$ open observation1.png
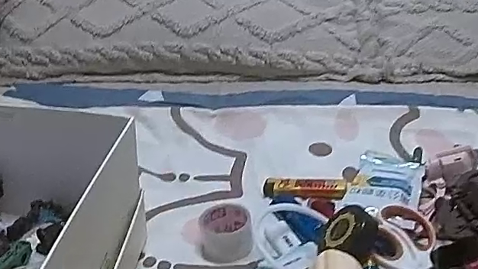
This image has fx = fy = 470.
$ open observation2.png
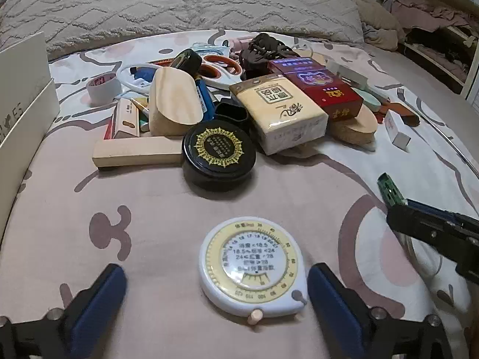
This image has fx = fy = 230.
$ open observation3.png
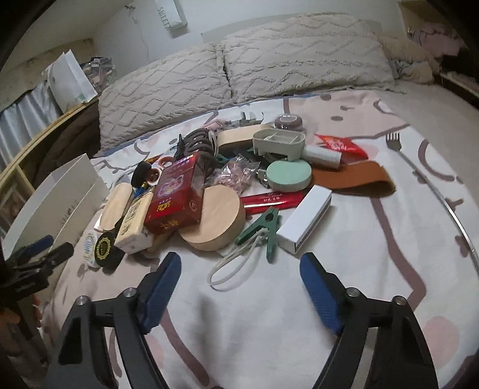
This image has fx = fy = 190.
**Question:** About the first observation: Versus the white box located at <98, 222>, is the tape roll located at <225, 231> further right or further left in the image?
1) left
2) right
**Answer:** 2

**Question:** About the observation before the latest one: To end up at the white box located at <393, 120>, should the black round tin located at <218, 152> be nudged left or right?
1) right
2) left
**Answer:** 1

